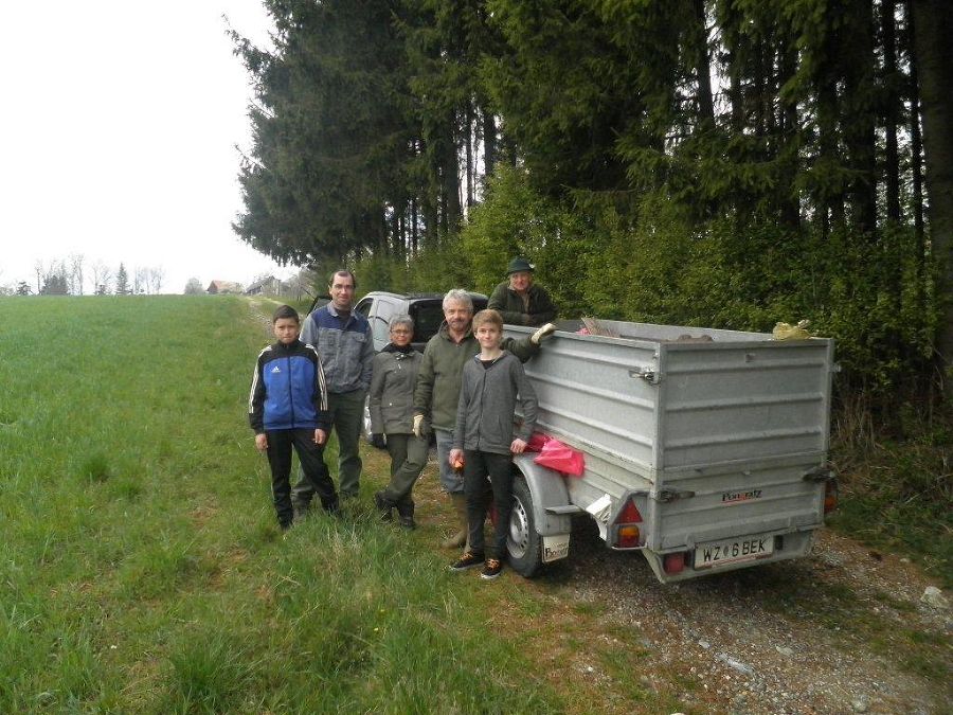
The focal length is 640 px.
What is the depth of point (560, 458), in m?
4.066
